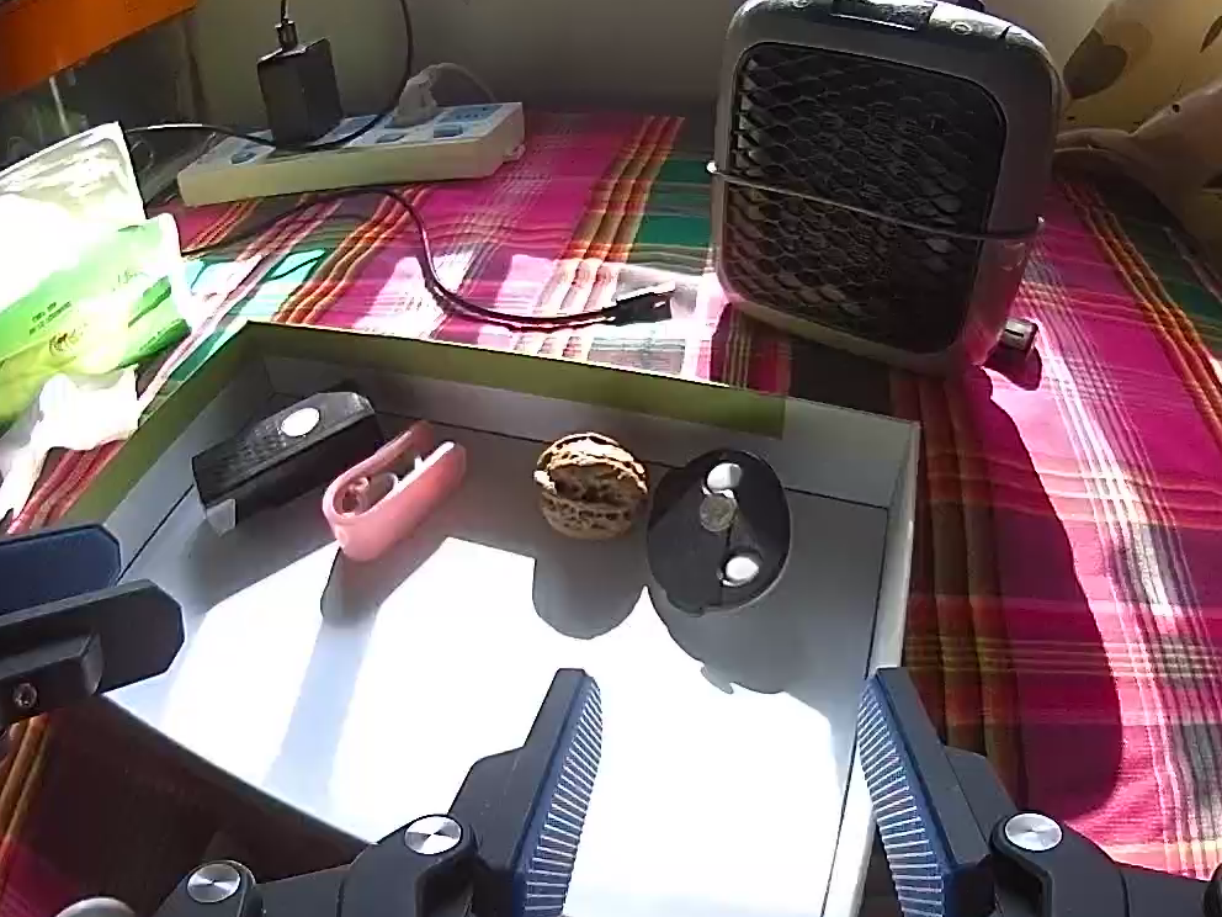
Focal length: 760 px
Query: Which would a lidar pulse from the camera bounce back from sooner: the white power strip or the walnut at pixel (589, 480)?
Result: the walnut
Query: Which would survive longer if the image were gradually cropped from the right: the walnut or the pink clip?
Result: the pink clip
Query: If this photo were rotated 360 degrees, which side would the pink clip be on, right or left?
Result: left
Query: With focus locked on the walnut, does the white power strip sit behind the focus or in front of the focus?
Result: behind the focus
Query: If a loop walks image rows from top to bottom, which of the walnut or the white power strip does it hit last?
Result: the walnut
